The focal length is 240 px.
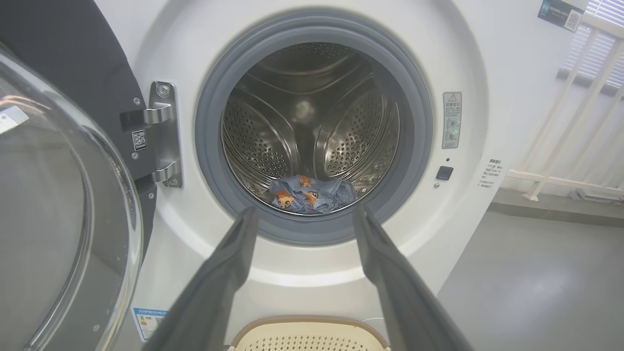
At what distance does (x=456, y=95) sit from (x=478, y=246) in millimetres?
940

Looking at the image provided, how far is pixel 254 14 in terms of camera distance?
0.807ft

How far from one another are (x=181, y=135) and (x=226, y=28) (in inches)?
5.50

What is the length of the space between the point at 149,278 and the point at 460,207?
0.512 meters

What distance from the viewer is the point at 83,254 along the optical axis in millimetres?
195

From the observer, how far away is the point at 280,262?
15.98 inches

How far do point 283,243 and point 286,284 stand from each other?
79mm

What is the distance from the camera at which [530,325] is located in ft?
2.142

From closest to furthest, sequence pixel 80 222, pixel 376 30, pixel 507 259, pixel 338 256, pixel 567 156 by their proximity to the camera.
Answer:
pixel 80 222 → pixel 376 30 → pixel 338 256 → pixel 507 259 → pixel 567 156

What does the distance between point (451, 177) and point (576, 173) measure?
68.28 inches

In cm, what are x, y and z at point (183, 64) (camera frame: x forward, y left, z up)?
(26.1, 14.7, 12.1)

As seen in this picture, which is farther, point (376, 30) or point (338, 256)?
point (338, 256)

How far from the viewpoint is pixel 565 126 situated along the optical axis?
1233 millimetres

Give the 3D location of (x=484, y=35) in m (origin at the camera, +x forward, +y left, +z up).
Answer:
(0.261, -0.197, 0.156)

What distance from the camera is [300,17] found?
250 millimetres

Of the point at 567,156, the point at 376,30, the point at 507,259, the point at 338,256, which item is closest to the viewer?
the point at 376,30

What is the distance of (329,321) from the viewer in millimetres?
443

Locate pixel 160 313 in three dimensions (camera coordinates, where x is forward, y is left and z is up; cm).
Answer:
(41.4, 27.6, -25.8)

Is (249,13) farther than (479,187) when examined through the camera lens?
No

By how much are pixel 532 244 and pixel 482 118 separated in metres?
1.129

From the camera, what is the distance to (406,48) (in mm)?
275

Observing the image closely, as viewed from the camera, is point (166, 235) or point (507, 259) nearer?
point (166, 235)

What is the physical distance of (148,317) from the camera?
41.8 cm
